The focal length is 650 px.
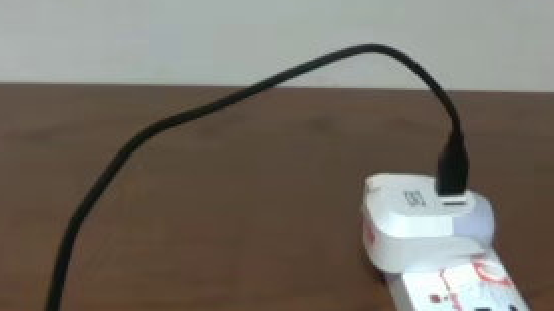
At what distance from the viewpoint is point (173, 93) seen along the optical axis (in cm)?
61.0

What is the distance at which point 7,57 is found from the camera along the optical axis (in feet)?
1.974

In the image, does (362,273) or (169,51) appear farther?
(169,51)

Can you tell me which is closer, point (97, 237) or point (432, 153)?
point (97, 237)

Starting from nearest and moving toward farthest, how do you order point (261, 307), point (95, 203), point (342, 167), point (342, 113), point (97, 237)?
point (261, 307)
point (97, 237)
point (95, 203)
point (342, 167)
point (342, 113)

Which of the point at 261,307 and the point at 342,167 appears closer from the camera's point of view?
the point at 261,307

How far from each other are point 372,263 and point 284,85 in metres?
0.279

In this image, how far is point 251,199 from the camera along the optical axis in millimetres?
453

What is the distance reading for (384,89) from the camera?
2.059 ft

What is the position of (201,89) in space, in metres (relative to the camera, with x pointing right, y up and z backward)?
(-0.068, 0.061, -0.620)

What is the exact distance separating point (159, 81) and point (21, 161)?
16.4 cm

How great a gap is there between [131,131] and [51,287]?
0.641 feet

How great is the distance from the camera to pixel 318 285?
0.373 m

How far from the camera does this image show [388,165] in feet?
1.636

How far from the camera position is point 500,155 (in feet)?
1.697

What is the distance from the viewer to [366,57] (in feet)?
2.039

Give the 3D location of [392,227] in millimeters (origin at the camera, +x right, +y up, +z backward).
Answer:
(60, -38, -333)

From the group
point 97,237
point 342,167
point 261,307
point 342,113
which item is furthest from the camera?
point 342,113

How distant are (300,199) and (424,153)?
0.124 meters

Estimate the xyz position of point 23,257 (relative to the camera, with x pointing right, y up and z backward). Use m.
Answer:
(-0.148, -0.061, -0.395)

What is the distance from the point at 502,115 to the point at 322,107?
0.545ft

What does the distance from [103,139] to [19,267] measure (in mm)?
161

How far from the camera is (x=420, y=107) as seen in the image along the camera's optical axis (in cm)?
59.6
